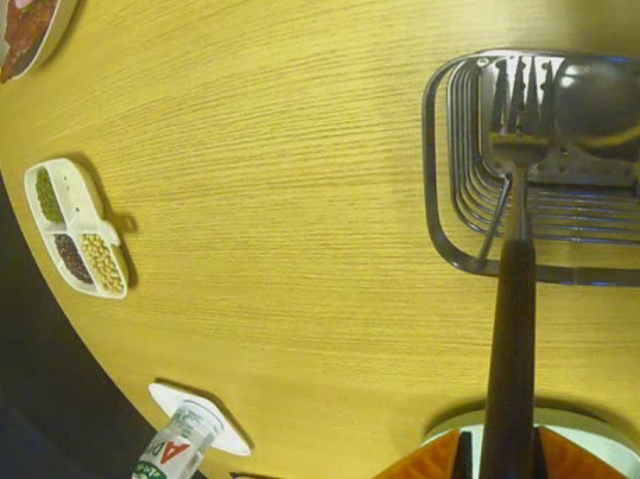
From the lens, point x=162, y=422 is about 597 millimeters away.
From the lens, point x=385, y=124 is about 237 millimeters away.
From the lens, point x=347, y=284 is about 303 millimeters away.
From the lens, point x=285, y=254 is about 316 millimeters away.
